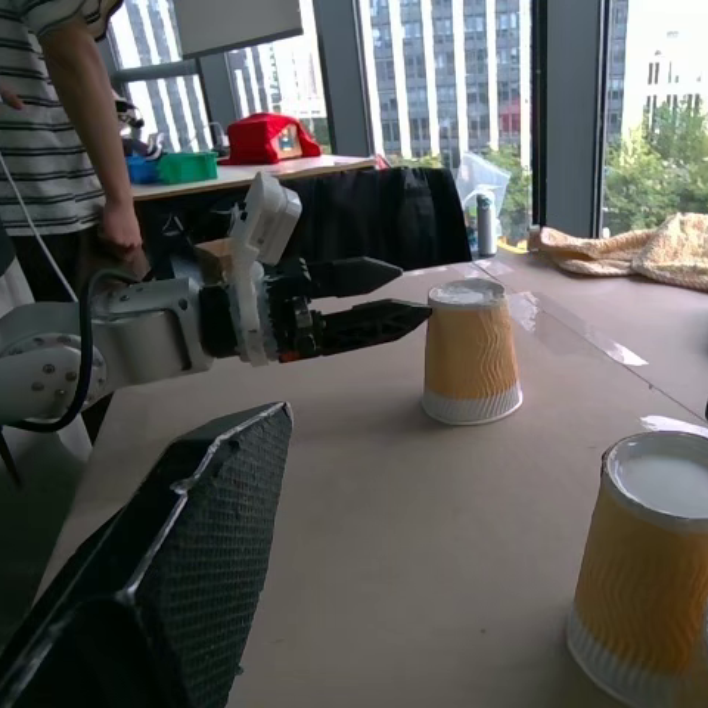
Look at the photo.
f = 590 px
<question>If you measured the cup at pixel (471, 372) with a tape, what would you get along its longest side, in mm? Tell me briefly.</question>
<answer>The actual length of the cup at pixel (471, 372) is close to 100 mm.</answer>
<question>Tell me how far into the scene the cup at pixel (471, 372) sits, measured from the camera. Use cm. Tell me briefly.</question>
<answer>Measured from the camera, the cup at pixel (471, 372) is 38.4 cm away.</answer>
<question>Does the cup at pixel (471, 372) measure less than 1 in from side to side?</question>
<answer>no</answer>
